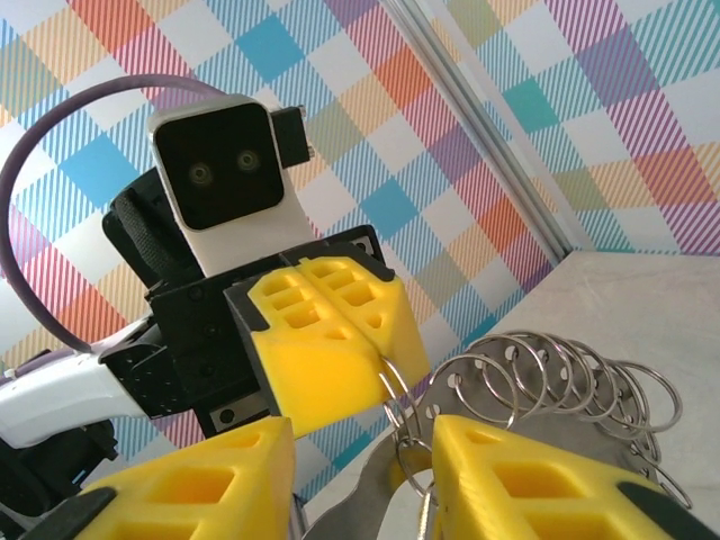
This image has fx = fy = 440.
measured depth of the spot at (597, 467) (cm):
6.7
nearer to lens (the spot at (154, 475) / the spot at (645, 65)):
spot at (154, 475)
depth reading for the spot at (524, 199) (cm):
89.5
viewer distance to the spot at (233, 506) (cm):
5.9
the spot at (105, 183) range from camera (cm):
71.0
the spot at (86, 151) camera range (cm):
70.0
